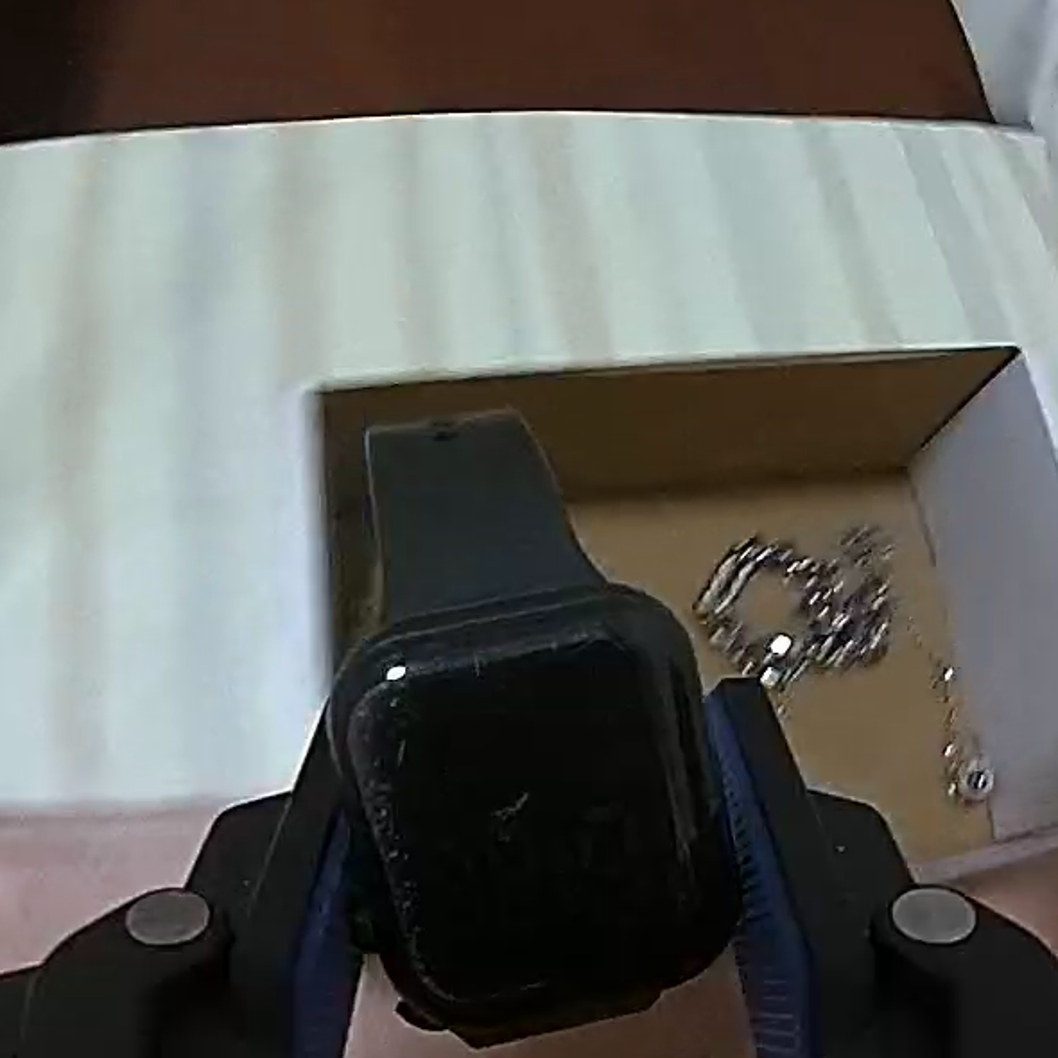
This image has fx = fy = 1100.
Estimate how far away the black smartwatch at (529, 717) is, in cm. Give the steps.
Physical size ~ 3.2 cm
Edge pixels: (332, 753), (700, 687)
Size in pixels = sqrt((700 - 332)**2 + (753 - 687)**2) = 374 px
Distance from the camera = focal length * physical size / size in pixels = 1100 * 3.2 / 374 = 9.4 cm
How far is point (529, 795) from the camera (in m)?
0.088
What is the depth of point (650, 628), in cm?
9.4
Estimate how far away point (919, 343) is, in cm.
33.5
